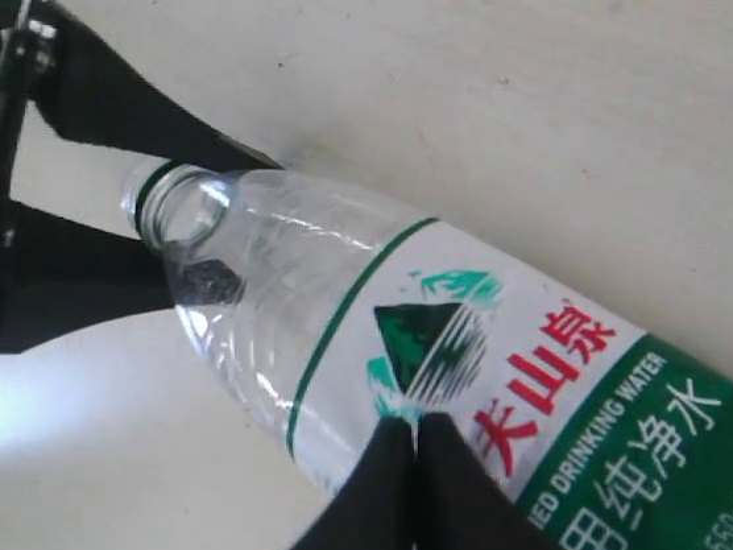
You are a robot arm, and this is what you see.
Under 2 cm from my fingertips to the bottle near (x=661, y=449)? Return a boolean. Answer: false
